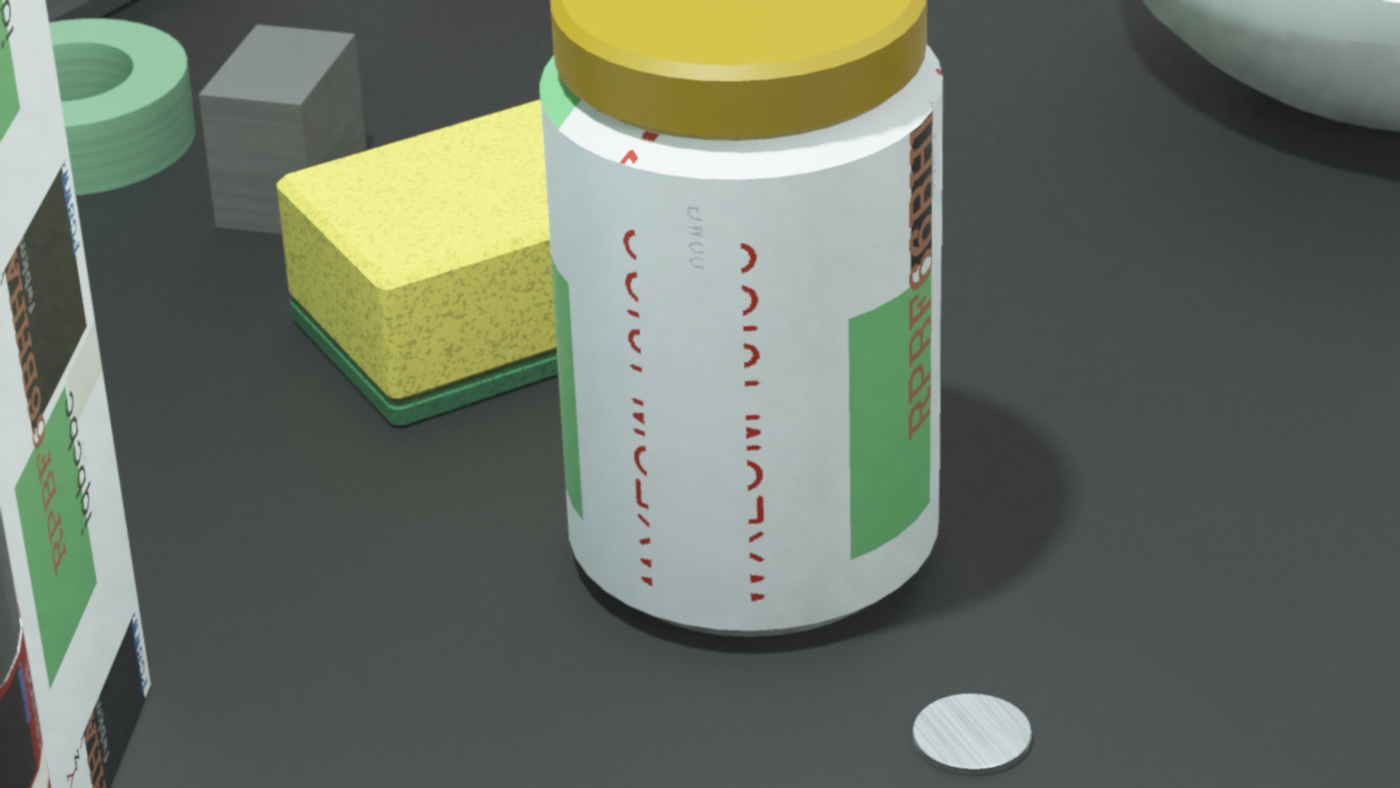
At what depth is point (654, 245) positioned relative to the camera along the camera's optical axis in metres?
0.600

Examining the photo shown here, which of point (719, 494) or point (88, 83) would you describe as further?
point (88, 83)

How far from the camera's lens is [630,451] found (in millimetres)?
629

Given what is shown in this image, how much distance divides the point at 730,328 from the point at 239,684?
4.84 inches

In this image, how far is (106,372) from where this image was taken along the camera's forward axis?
74.0cm

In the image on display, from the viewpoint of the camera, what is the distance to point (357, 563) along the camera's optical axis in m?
0.676

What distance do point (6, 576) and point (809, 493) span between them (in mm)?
196

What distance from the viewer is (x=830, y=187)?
59.3 cm

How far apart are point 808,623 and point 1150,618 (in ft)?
0.223

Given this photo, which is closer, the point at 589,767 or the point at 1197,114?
the point at 589,767

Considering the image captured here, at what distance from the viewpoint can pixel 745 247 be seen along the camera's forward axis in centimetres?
59.6

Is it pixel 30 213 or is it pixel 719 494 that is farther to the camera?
pixel 719 494

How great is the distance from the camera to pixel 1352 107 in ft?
2.570

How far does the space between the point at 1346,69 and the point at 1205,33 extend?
0.038m

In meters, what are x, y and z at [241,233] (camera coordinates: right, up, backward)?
(-0.109, 0.038, -0.791)

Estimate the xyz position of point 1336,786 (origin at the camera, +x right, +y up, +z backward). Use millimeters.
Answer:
(117, -72, -607)

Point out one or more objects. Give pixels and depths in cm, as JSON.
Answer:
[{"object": "coin", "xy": [972, 734], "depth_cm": 62.0}, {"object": "block", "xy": [278, 118], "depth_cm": 77.2}]

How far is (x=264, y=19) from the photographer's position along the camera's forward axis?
0.886 meters
